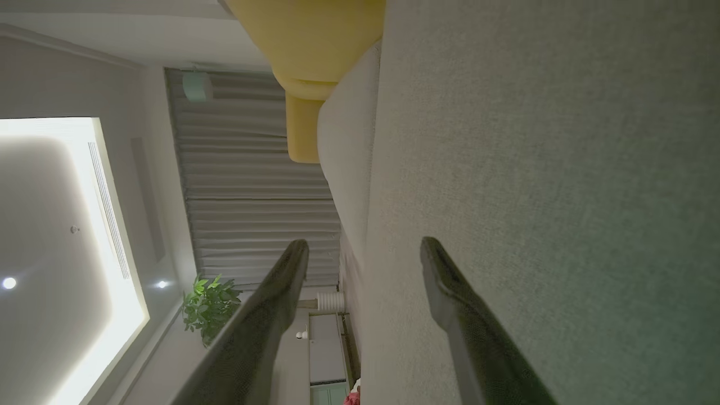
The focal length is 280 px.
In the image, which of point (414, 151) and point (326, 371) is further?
point (326, 371)

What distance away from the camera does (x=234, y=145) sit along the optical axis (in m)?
3.515

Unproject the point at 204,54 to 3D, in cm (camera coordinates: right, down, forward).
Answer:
(-139.1, -151.7, 241.5)

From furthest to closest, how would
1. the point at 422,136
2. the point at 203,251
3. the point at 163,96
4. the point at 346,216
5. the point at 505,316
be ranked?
the point at 203,251 → the point at 163,96 → the point at 346,216 → the point at 422,136 → the point at 505,316

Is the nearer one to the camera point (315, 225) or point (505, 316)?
point (505, 316)

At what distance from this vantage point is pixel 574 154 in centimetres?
10.2

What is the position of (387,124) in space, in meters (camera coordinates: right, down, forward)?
(0.031, -0.113, 0.310)

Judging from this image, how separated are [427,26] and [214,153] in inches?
152.69

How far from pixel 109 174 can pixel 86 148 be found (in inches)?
11.13

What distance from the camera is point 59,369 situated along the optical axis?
2060 millimetres

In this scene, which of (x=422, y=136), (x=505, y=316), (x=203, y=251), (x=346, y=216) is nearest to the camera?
(x=505, y=316)

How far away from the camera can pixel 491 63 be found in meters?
0.142

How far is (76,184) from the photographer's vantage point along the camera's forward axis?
7.507 ft

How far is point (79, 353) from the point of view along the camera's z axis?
7.426 feet

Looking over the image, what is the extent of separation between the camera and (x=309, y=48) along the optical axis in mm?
766

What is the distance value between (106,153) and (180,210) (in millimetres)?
1112

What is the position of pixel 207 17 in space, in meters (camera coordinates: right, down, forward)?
(-0.830, -1.130, 1.459)

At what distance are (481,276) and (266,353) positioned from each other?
0.408 feet

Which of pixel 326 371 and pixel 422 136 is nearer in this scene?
pixel 422 136

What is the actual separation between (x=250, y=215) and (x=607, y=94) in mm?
4094

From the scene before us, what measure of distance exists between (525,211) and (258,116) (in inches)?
151.24

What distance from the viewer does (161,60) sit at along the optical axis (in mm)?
2673

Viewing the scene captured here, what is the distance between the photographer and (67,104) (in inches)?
84.13
